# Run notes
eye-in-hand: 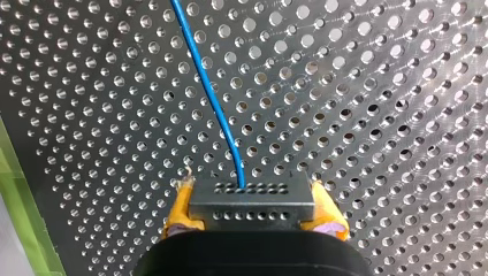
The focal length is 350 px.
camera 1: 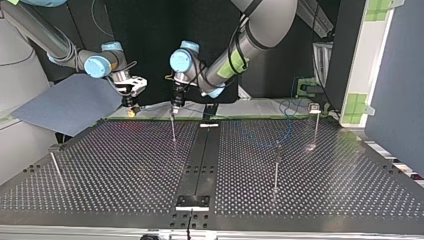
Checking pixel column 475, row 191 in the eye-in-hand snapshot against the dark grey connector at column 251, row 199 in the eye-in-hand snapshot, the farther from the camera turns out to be pixel column 475, row 191 in the eye-in-hand snapshot.
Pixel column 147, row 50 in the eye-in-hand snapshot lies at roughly 0.281 m from the camera.
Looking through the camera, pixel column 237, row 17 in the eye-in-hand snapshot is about 0.259 m away.
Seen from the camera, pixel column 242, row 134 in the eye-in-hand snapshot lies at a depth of 0.292 m.
